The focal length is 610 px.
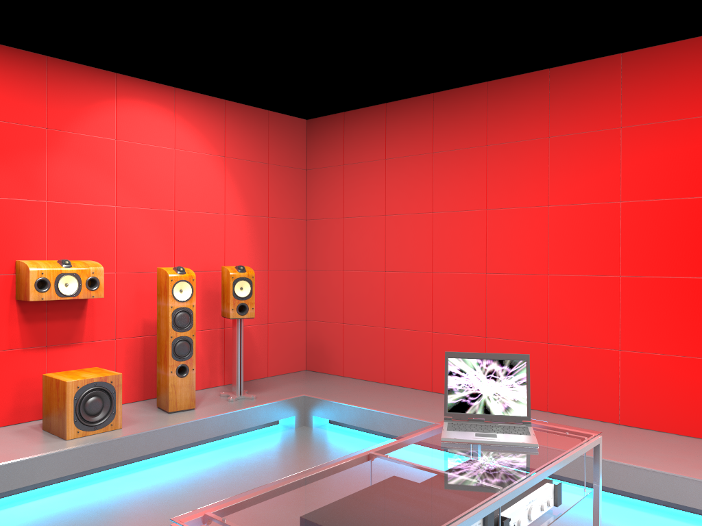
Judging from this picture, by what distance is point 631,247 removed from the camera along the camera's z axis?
13.3 feet

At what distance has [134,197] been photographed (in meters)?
4.67

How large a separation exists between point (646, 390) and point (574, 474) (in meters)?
0.90

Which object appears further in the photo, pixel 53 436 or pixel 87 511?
pixel 53 436

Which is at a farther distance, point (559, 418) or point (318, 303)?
point (318, 303)

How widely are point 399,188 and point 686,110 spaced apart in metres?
2.26

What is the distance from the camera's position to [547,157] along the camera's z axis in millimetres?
4419

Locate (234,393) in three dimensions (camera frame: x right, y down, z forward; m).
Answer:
(-0.93, 1.04, 4.84)

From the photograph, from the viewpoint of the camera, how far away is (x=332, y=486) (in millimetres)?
1776

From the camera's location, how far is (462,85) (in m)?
4.89

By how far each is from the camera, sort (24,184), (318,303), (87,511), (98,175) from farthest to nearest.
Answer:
(318,303)
(98,175)
(24,184)
(87,511)

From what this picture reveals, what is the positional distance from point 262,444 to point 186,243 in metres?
1.75

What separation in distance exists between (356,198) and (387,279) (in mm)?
825

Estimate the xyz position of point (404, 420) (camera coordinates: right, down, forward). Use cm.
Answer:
(37, 111, 428)

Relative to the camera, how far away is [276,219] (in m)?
5.76

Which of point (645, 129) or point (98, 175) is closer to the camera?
point (645, 129)

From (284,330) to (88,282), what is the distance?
78.4 inches

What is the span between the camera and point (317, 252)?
596 cm

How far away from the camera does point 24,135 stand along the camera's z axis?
4070 millimetres

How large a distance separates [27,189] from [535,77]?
144 inches

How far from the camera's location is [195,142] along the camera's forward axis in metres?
5.08

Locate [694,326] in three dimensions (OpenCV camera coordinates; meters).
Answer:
(2.14, 0.40, 3.79)

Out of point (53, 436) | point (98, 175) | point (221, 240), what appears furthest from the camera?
point (221, 240)
